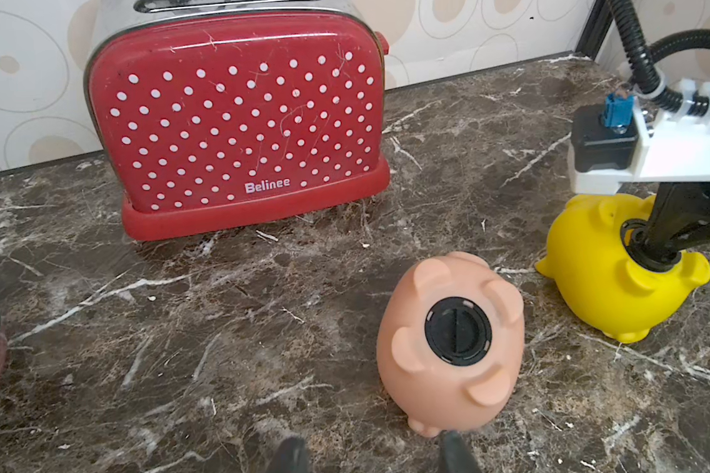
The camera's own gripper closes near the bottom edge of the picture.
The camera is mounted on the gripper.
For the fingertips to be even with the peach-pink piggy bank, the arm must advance 6.2 inches.
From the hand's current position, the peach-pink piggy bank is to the right.
